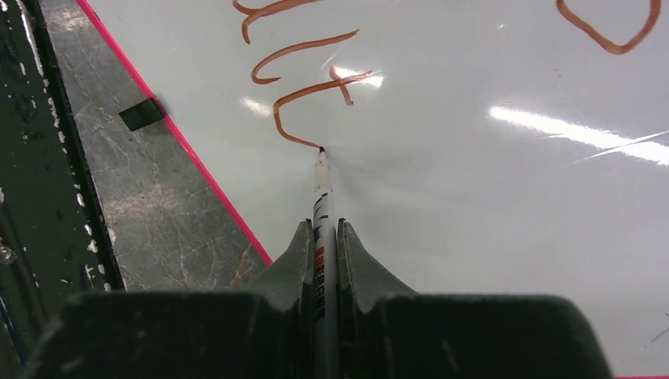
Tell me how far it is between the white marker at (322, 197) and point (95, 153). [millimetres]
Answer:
167 mm
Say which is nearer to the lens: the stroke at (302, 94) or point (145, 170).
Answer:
The stroke at (302, 94)
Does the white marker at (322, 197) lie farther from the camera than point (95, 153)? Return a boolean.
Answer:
False
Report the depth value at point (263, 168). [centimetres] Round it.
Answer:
21 cm
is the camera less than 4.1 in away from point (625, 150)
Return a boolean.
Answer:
False
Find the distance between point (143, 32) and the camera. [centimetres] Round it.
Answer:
18 cm
